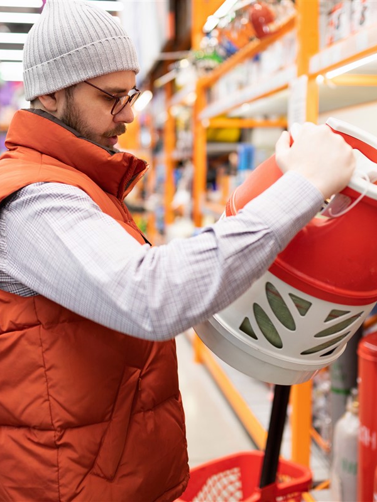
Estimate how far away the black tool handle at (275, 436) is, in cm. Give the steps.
Endpoints: (282, 385), (267, 486)
True size ≈ 30.1 cm
Size in the image = sqrt((282 - 267)^2 + (486 - 385)^2) = 102 px
Focal length ≈ 620 px
Distance = focal length * true size / size in the image = 620 * 30.1 / 102 = 183.0 cm
